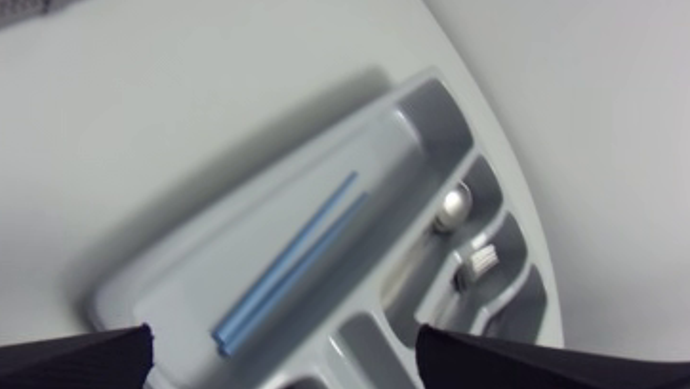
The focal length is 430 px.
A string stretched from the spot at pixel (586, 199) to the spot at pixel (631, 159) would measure 11.0 centimeters.
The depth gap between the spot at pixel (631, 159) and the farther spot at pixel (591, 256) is 10.9 centimeters.
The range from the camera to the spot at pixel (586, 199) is 65.4 centimeters.
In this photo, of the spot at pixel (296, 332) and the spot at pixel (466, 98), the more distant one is the spot at pixel (466, 98).
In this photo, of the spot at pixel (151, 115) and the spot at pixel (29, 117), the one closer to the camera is the spot at pixel (29, 117).
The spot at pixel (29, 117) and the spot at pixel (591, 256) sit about 81.1 centimeters from each other.
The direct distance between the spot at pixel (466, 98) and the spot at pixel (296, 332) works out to 46.0 centimeters.
